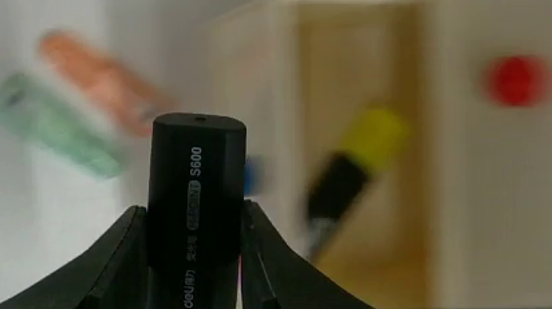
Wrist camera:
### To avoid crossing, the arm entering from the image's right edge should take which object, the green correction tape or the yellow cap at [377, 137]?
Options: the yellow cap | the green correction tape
the yellow cap

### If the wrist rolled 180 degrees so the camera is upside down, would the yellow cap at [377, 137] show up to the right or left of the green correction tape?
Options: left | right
left

